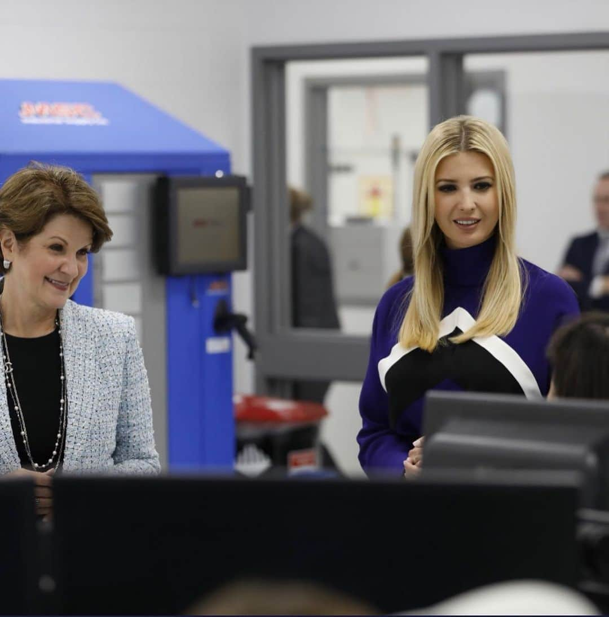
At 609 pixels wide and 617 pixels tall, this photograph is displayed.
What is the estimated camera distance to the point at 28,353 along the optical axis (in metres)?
3.75

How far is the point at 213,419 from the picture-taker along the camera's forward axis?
7695 millimetres

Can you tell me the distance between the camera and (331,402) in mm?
10411

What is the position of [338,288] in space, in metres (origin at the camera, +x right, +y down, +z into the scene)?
(0.17, -0.10, 10.35)

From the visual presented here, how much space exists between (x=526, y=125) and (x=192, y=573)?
7.82 meters

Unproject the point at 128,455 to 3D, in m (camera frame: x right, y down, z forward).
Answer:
(-0.33, 0.27, 3.83)

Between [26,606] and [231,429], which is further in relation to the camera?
[231,429]

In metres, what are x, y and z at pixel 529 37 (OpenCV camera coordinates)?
(0.99, -1.19, 9.03)

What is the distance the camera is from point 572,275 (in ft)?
29.9

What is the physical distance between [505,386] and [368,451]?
40cm

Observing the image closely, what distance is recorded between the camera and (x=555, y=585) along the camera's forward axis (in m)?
1.81

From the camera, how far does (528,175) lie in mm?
9501

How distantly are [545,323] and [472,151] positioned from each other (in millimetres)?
346

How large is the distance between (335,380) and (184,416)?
2.54 meters

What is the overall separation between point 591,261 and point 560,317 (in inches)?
219

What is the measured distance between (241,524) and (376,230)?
27.4ft

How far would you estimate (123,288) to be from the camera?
716cm

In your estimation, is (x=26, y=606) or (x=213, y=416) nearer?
(x=26, y=606)

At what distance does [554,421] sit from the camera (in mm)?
2141

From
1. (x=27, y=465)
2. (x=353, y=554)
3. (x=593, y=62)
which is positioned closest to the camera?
(x=353, y=554)

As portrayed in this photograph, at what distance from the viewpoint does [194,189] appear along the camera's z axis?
24.2ft

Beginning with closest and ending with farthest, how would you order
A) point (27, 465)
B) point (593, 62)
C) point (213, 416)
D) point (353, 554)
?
point (353, 554) → point (27, 465) → point (213, 416) → point (593, 62)

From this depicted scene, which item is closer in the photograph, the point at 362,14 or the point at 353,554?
the point at 353,554
